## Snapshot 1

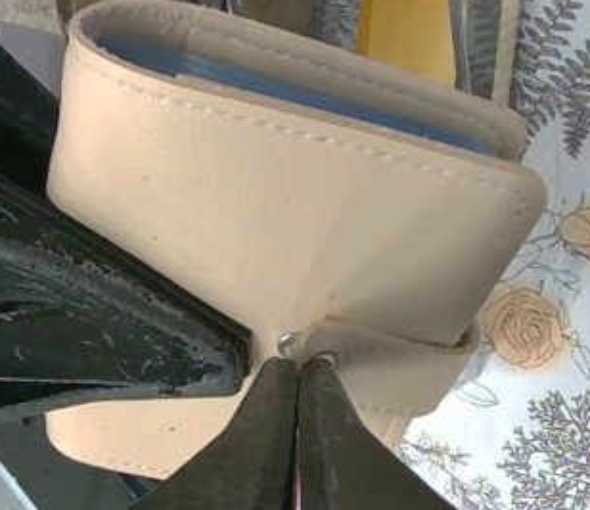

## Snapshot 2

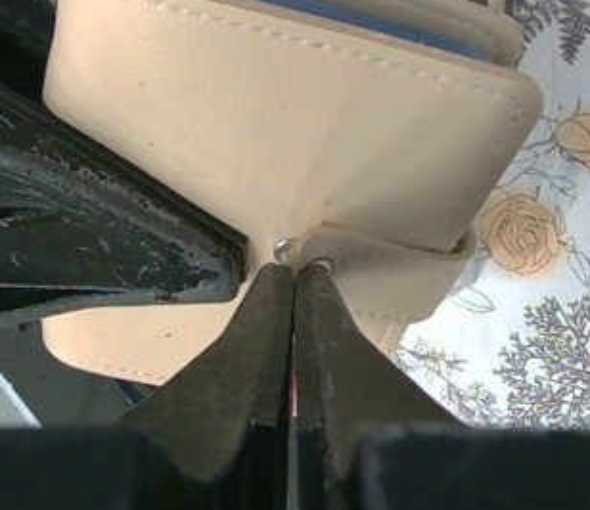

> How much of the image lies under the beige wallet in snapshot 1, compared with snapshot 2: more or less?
Less.
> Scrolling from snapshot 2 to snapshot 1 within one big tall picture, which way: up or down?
Up.
